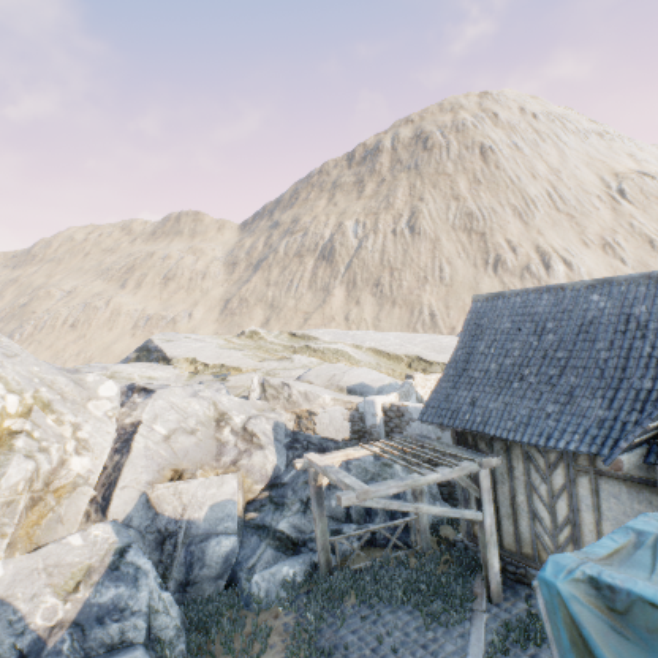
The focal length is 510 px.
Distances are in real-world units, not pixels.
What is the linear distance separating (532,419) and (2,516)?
11898 mm

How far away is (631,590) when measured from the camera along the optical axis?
5190mm

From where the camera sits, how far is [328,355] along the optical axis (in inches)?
1140

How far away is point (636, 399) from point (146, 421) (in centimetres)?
1289

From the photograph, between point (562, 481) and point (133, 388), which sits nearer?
point (562, 481)

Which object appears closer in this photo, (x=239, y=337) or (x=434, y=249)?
(x=239, y=337)

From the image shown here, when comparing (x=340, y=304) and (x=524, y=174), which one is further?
(x=524, y=174)

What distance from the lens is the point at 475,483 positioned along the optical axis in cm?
1056

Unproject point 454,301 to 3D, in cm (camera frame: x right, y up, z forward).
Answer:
(1552, 336, 6234)

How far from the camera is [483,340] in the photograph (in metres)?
12.9

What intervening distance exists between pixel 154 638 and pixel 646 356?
10.8 meters

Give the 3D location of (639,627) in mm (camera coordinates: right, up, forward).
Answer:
(3145, -3018, 5085)

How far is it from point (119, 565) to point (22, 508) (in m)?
3.33

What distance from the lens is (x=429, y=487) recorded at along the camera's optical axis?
1582 centimetres

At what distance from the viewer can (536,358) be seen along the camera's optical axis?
37.4 feet

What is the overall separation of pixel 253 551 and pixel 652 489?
921 centimetres

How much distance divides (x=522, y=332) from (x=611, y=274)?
187ft

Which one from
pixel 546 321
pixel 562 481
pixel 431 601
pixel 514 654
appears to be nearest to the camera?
pixel 514 654

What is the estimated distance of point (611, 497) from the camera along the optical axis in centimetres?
928

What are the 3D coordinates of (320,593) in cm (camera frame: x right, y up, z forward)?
(-19, -587, 1114)

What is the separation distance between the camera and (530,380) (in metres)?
11.1

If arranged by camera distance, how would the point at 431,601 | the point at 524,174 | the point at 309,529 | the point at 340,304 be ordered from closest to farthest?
1. the point at 431,601
2. the point at 309,529
3. the point at 340,304
4. the point at 524,174

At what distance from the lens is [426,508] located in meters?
9.98
